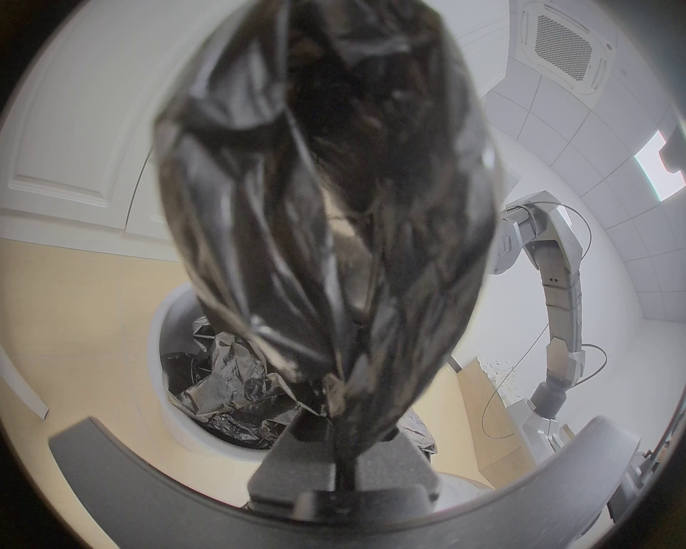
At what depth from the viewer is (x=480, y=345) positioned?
5.903ft

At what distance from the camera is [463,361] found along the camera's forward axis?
1.876 meters

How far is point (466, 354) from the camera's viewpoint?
1.869 m
